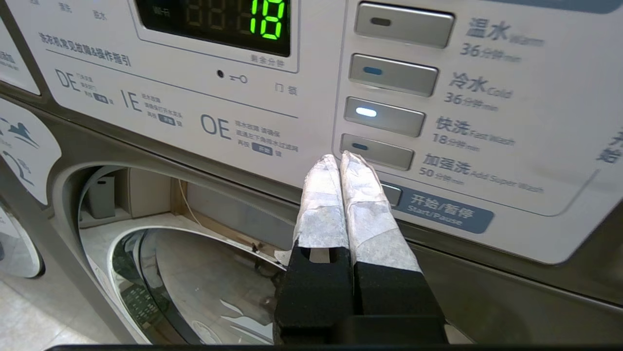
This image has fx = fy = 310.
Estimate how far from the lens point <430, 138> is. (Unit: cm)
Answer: About 11.3cm.
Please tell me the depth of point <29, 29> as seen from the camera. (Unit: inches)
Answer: About 6.8in.
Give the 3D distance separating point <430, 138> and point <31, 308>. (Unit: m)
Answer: About 1.364m.
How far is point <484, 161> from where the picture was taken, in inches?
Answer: About 4.4in.
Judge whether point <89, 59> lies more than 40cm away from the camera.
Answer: Nope.
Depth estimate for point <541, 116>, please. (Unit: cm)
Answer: About 9.5cm.
